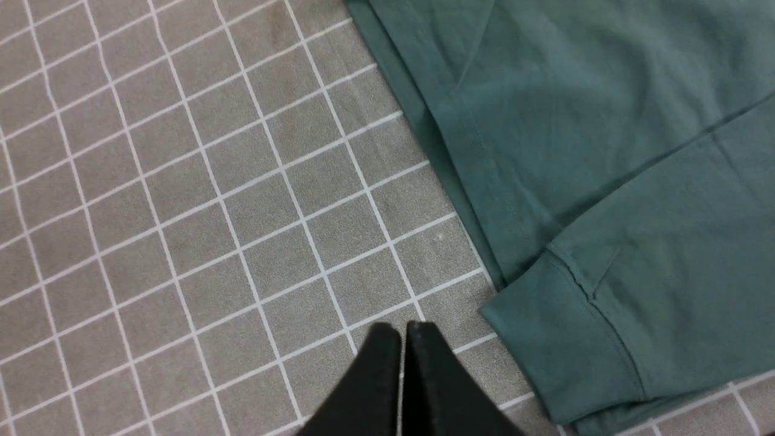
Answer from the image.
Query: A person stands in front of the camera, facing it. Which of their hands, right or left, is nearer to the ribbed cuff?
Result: Left
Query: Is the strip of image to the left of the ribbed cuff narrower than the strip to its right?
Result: No
